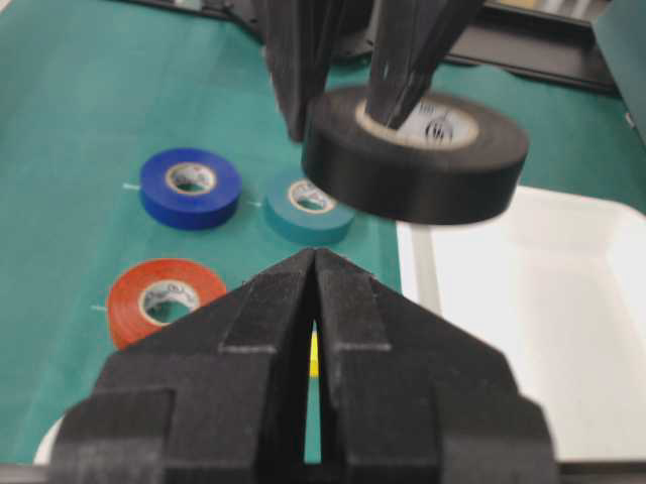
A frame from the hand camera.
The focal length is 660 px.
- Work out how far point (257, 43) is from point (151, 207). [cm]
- I'd say 28.7 cm.
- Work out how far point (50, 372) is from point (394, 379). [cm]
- I'd say 35.6 cm.
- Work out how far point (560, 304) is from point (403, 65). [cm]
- I'd say 37.1 cm.
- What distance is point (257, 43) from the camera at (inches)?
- Close to 26.6 in.
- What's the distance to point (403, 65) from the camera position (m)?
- It's 0.158 m away.
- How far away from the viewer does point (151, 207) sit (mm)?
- 462 mm.
